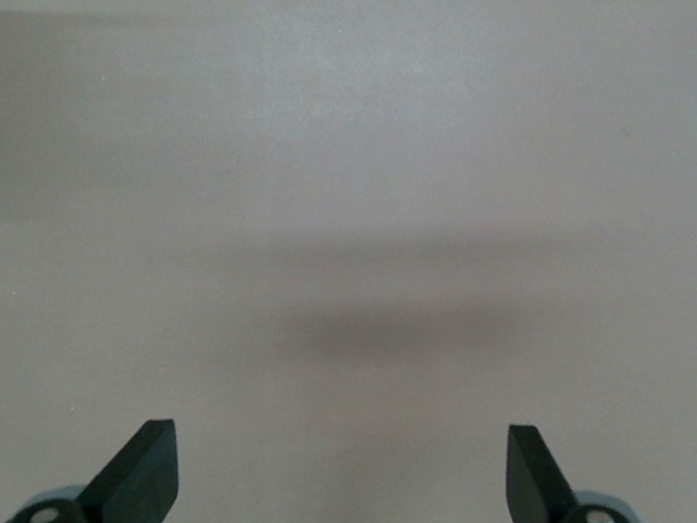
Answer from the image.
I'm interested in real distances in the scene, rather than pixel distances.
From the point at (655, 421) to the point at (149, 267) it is 0.584 metres.
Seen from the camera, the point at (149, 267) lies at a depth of 0.610 metres.
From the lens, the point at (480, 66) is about 0.552 metres away.
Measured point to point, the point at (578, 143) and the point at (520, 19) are 0.139 metres apart.
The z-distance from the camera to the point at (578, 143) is 0.562 metres.
